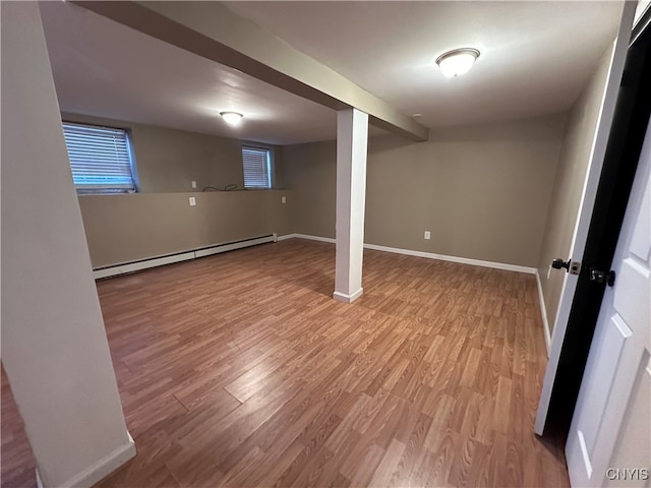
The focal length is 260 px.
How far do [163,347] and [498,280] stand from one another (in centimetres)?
381

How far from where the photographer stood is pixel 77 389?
102 centimetres

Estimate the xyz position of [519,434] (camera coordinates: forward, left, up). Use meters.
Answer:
(1.33, -0.98, -0.96)

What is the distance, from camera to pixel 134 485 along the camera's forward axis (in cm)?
112

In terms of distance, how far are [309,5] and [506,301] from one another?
310 cm

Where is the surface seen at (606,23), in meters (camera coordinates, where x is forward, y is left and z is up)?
(1.36, -1.45, 1.13)

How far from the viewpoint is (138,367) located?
1.82 m

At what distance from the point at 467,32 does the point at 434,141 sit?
2.81 meters

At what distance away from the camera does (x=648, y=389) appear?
692 mm

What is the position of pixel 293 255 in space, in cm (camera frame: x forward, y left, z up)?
(460, 56, -20)

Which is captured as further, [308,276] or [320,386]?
[308,276]

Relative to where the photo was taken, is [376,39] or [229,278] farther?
[229,278]

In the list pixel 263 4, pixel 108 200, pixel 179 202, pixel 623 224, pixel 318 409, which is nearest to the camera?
pixel 623 224

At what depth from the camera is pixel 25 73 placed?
0.79m

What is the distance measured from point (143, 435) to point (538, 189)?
4566mm

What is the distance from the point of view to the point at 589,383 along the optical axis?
107 cm

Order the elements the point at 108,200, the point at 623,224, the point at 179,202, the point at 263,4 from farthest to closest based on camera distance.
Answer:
the point at 179,202 > the point at 108,200 > the point at 263,4 > the point at 623,224

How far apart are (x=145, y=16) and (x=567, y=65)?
2545 mm

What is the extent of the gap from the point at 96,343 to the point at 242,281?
235 centimetres

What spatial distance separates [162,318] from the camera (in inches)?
96.3

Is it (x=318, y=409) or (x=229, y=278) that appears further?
(x=229, y=278)

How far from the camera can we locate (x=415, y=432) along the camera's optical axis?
1350 mm

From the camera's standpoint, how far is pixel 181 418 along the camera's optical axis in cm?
143
